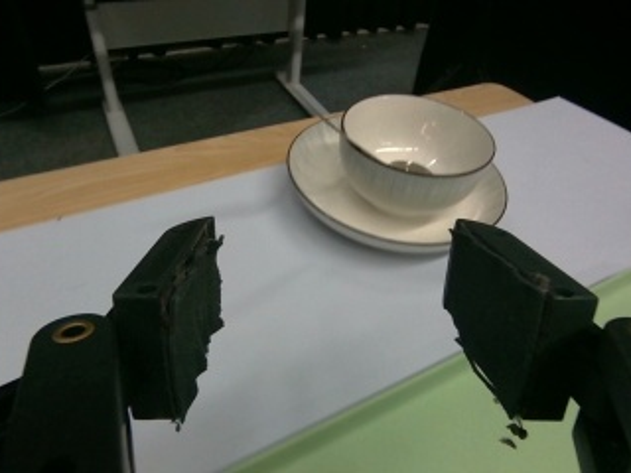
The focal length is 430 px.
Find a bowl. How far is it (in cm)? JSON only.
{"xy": [417, 146], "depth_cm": 36.7}
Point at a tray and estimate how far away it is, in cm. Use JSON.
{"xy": [428, 426], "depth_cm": 23.2}
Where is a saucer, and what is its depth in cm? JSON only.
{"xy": [324, 186], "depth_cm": 36.8}
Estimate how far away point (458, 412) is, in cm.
23.9
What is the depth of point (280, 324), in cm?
27.6
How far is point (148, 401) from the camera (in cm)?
7.6
